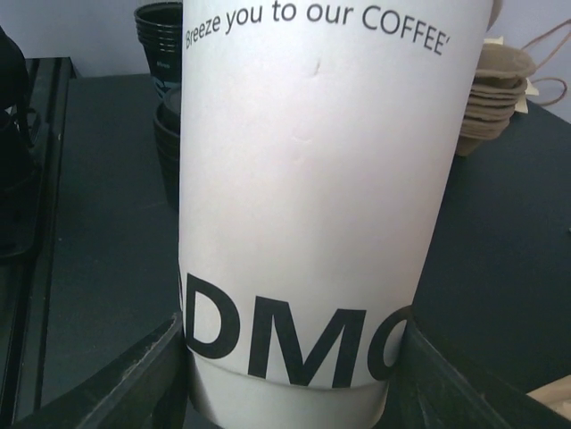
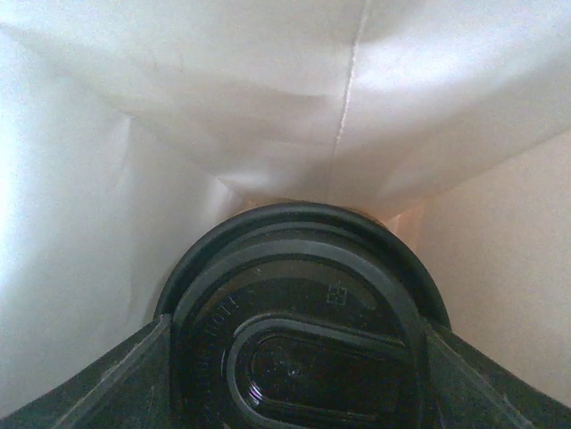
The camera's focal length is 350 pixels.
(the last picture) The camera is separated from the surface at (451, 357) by 2.7 inches.
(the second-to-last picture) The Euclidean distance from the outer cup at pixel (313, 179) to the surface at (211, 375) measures 2.0 inches.
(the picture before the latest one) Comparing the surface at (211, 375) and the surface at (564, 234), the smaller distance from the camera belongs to the surface at (211, 375).
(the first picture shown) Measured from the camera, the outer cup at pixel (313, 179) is 2.6 inches away.
